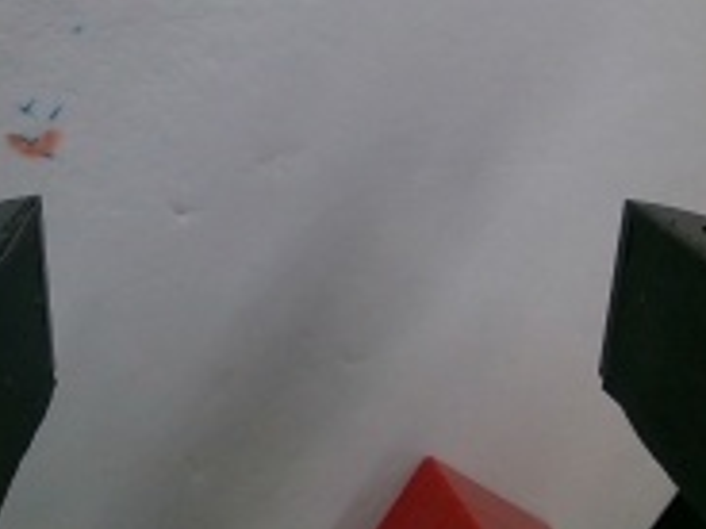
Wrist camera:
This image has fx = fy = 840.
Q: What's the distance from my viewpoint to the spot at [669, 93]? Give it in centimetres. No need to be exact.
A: I'd say 16 cm.
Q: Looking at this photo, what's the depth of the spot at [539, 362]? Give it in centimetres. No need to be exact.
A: Roughly 17 cm from the viewpoint.
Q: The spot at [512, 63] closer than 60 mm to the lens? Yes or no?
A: no
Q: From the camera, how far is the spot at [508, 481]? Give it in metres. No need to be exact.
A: Its depth is about 0.17 m.
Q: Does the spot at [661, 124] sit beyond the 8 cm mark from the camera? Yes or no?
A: yes
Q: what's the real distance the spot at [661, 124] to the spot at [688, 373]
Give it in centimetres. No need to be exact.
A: ~8 cm
